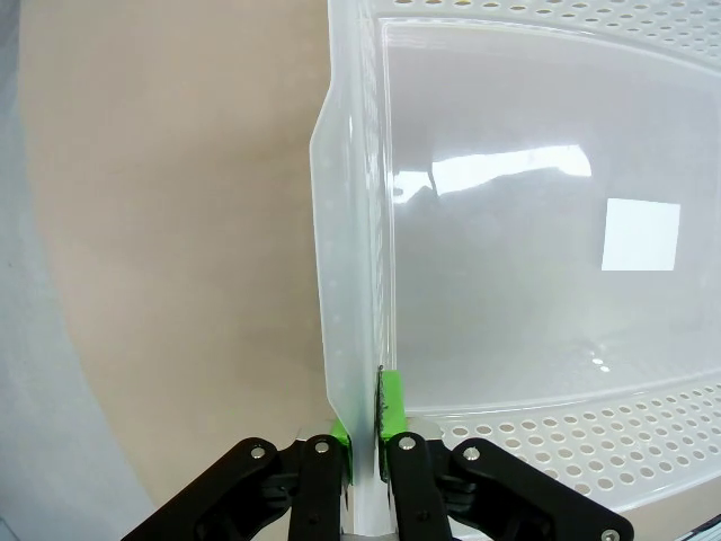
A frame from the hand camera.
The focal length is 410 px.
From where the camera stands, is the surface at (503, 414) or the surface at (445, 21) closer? surface at (445, 21)
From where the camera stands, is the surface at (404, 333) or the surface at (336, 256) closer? surface at (336, 256)
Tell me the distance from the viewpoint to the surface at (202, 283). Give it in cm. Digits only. 19.3
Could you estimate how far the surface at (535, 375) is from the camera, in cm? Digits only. 19.0
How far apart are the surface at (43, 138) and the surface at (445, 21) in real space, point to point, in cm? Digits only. 22.7
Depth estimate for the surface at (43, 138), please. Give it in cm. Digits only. 17.8
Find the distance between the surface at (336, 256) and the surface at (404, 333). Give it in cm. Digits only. 9.9
